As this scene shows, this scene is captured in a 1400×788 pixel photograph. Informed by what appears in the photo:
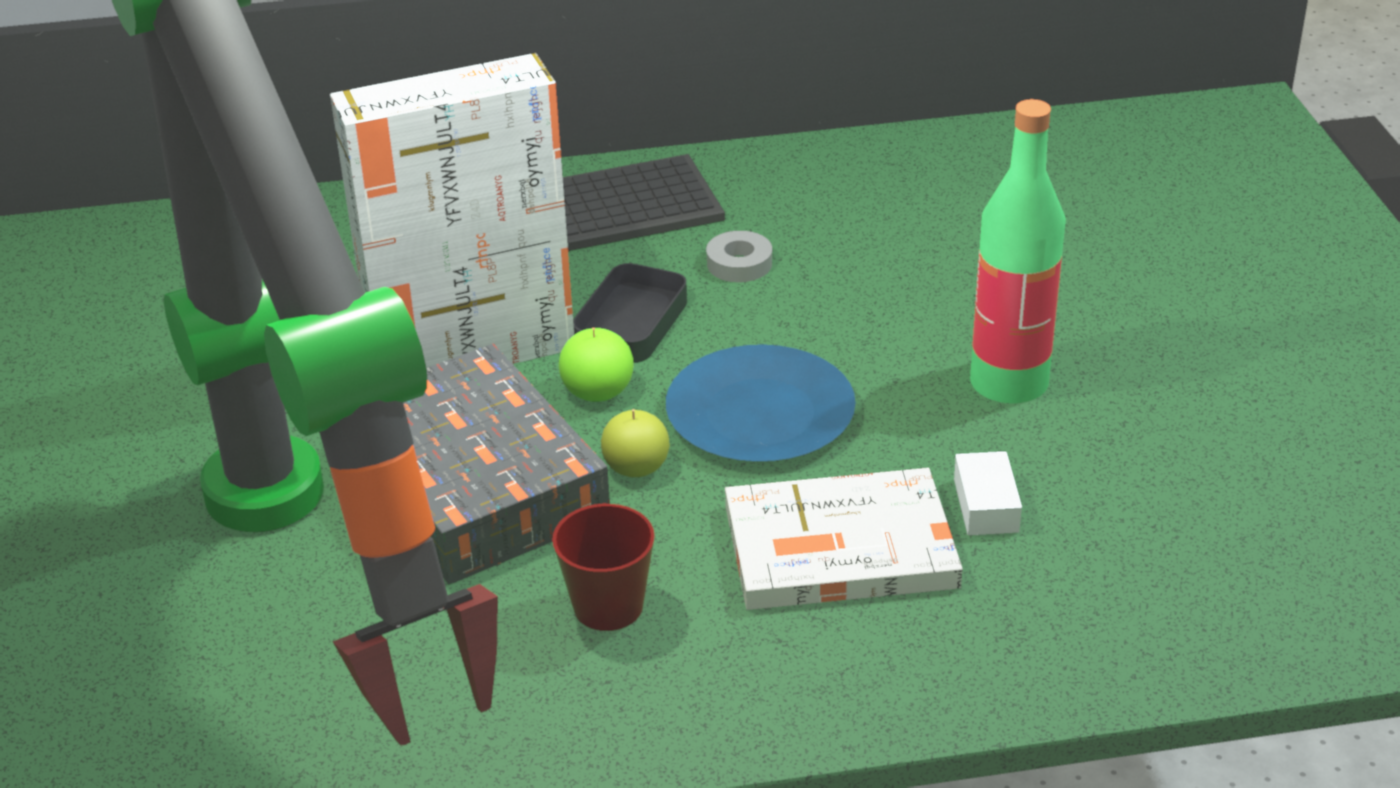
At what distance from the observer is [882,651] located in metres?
1.689

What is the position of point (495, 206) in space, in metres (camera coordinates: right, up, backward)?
(-0.191, 0.176, -1.903)

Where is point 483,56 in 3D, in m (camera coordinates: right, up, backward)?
(-0.238, 0.371, -2.236)

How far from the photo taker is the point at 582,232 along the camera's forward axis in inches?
85.67

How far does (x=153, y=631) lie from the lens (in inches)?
68.01

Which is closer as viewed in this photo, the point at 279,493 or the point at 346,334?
the point at 346,334

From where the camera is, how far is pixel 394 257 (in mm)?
1895

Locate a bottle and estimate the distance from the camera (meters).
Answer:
[1019,270], 1.856 meters

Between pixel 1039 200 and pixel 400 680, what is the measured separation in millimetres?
704

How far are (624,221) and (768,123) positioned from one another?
259 millimetres

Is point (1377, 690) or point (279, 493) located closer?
point (1377, 690)

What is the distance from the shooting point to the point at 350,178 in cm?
184.6

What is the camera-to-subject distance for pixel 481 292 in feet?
6.409

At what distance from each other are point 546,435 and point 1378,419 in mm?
783

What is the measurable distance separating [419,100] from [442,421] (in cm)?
29.0

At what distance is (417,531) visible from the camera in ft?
4.758

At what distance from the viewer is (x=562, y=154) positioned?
232.7 centimetres

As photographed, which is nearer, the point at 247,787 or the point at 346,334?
the point at 346,334
